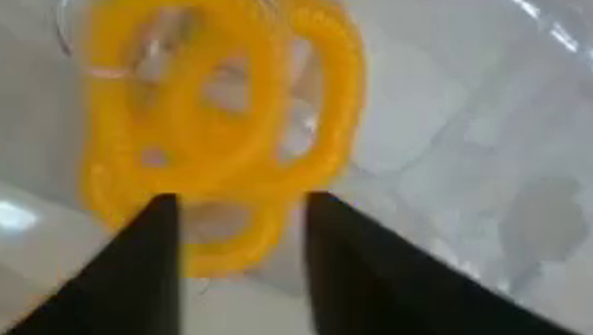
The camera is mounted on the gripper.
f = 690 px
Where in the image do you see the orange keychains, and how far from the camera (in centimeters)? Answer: (214, 113), 16.8 cm
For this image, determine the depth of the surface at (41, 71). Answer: 16.6 cm
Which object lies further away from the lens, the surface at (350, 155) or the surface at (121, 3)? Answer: The surface at (350, 155)
